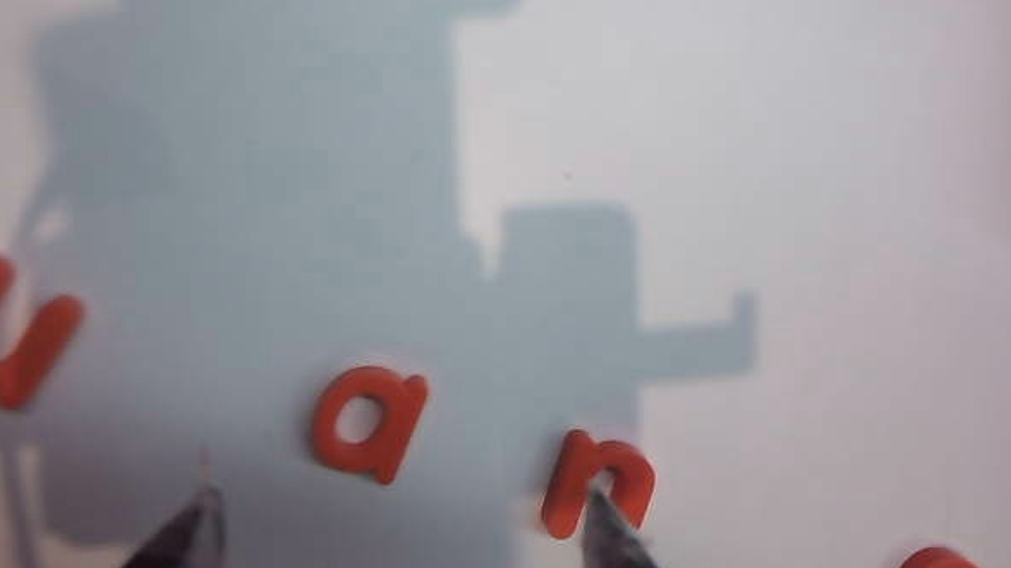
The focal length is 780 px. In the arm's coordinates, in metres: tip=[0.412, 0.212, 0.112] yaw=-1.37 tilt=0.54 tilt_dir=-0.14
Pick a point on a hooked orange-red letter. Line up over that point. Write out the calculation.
Hooked orange-red letter: at (402, 397)
Where the gripper would land: (370, 358)
Error right in the image ≈ 0.008 m
Error up in the image ≈ -0.008 m
Image right, in the arm's axes = (cos(yaw), sin(yaw)) = (cos(-1.37), sin(-1.37)) = (0.199, -0.980)
Image up, in the arm's axes = (-sin(yaw), cos(yaw)) = (0.980, 0.199)
Move = error right * image right + error up * image up = 0.008 * (0.199, -0.980) + (-0.008) * (0.980, 0.199) = (-0.006, -0.009) m
Goal = tip + move = (0.412, 0.212) + (-0.006, -0.009) = (0.406, 0.203) m
Distance to move = sqrt((-0.006)^2 + (-0.009)^2) = 0.011 m
Lined up before the move (within 0.02 m)? 0.011 < 0.02, so yes
